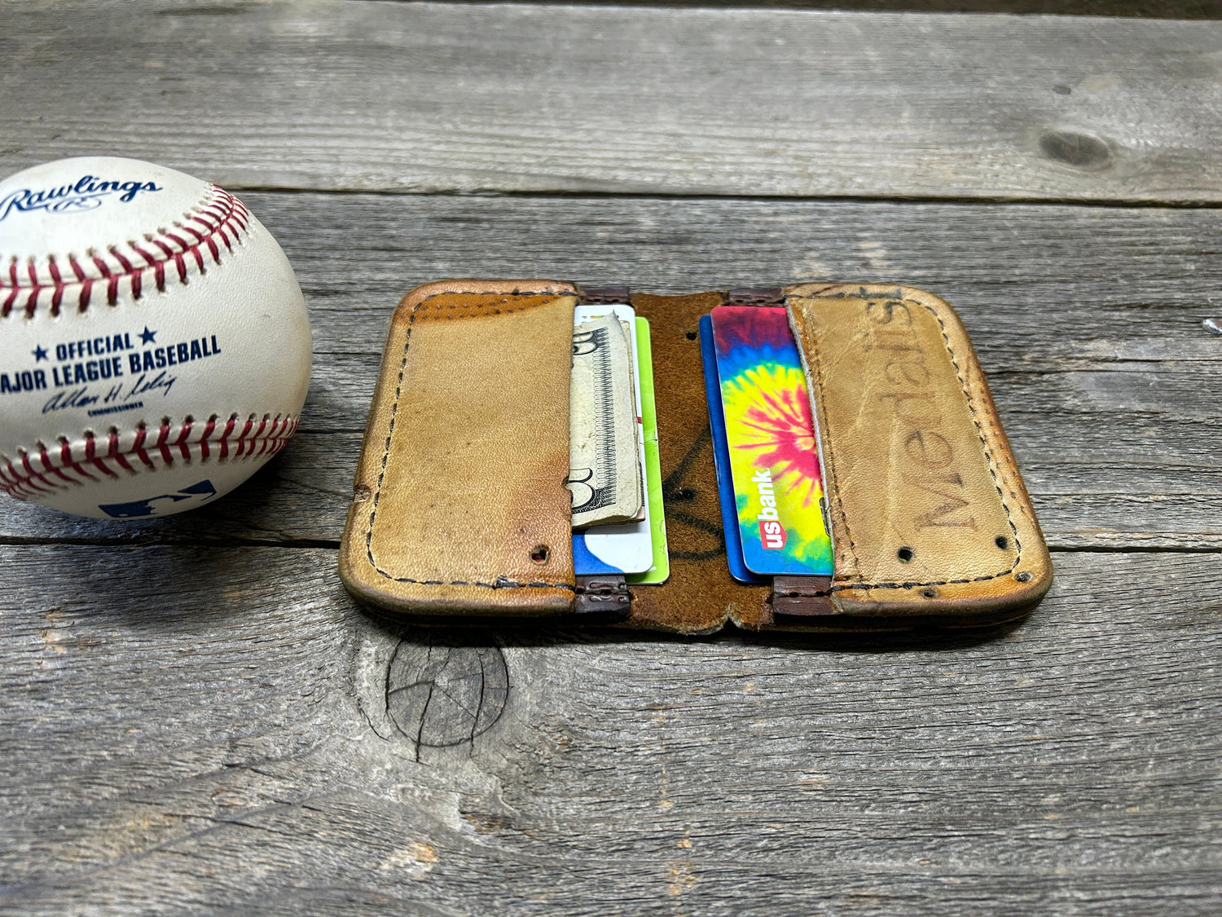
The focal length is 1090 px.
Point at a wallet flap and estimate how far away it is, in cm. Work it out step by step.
Location: (467, 455)
Endpoints: (445, 611), (494, 284)
Span in the image = √((494 − 445)² + (611 − 284)²) = 331 px
Real span ≈ 6.6 cm
Distance = focal length × real span / span in the image = 1090 × 6.6 / 331 = 21.7 cm
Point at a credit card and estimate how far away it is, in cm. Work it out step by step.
Location: (721, 457)
Endpoints: (701, 315), (743, 582)
Span in the image = √((743 − 701)² + (582 − 315)²) = 270 px
Real span ≈ 5.6 cm
Distance = focal length × real span / span in the image = 1090 × 5.6 / 270 = 22.6 cm
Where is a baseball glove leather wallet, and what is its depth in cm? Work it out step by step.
Location: (516, 500)
Endpoints: (364, 456), (1019, 481)
Span in the image = √((1019 − 364)² + (481 − 456)²) = 655 px
Real span ≈ 13.2 cm
Distance = focal length × real span / span in the image = 1090 × 13.2 / 655 = 22.0 cm
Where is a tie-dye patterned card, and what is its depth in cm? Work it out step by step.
Location: (771, 443)
Endpoints: (747, 306), (793, 575)
Span in the image = √((793 − 747)² + (575 − 306)²) = 273 px
Real span ≈ 5.7 cm
Distance = focal length × real span / span in the image = 1090 × 5.7 / 273 = 22.8 cm
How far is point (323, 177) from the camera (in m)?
0.303
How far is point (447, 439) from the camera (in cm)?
22.2
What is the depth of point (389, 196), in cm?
29.9
